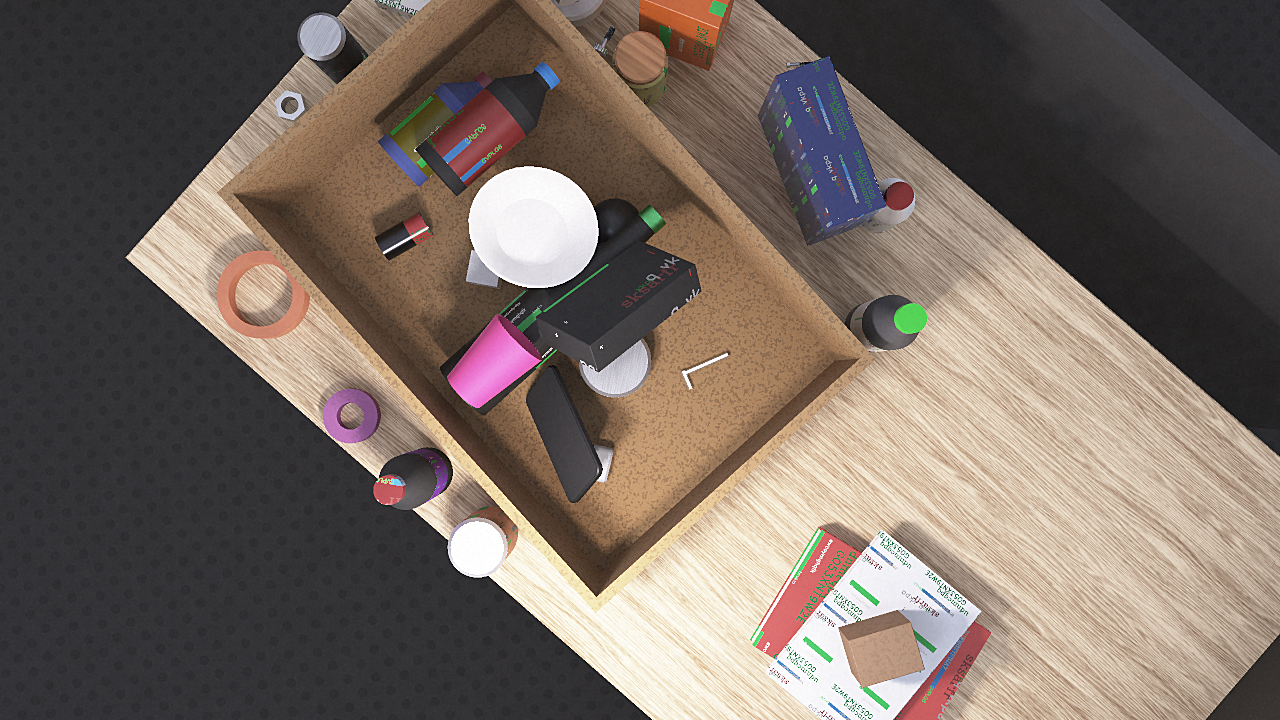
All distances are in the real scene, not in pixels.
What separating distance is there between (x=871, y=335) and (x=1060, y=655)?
0.48m

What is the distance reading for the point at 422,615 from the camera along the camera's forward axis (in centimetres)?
213.1

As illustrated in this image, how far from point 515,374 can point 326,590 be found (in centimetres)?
100.3

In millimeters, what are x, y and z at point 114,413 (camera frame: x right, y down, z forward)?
(-923, 94, 2136)

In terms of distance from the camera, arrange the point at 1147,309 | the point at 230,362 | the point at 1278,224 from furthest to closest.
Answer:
the point at 230,362 > the point at 1147,309 > the point at 1278,224

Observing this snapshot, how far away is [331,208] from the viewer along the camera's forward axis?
1458 millimetres

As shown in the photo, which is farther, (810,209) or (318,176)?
(318,176)

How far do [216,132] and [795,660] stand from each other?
139.8 cm

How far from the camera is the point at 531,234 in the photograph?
136.5 centimetres

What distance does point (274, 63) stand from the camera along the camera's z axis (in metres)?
2.14

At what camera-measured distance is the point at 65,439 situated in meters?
2.13

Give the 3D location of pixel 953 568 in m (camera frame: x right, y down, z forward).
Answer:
(0.375, 0.249, 1.456)

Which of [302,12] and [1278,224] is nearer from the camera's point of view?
[1278,224]

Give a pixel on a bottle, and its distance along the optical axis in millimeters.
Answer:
(487, 127), 1341 millimeters

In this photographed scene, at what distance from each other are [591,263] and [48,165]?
1282 millimetres

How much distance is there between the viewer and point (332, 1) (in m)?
2.15

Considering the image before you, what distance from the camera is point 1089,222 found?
68.46 inches

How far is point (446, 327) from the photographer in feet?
4.78
